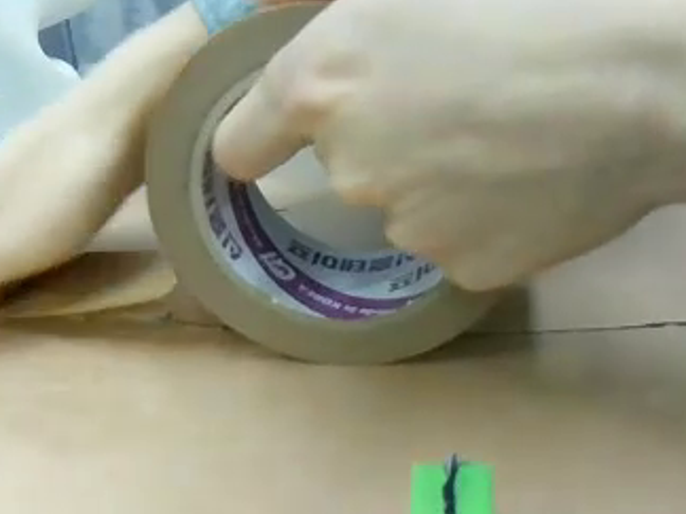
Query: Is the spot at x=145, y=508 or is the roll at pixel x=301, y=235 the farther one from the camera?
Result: The roll at pixel x=301, y=235.
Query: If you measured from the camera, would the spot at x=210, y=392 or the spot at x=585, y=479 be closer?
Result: The spot at x=585, y=479.
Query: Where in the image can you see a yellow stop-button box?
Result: This photo doesn't show any yellow stop-button box.
